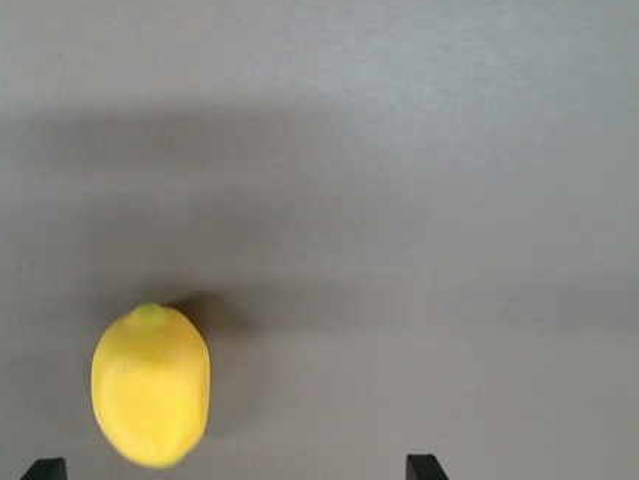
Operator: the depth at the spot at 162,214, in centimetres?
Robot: 31.0 centimetres
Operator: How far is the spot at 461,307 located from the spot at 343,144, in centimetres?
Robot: 11.3 centimetres
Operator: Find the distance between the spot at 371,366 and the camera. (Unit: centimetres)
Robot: 33.4 centimetres
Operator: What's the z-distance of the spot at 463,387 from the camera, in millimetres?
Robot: 338 millimetres
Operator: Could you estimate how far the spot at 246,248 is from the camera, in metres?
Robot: 0.316 metres
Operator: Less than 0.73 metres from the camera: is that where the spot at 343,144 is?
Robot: Yes
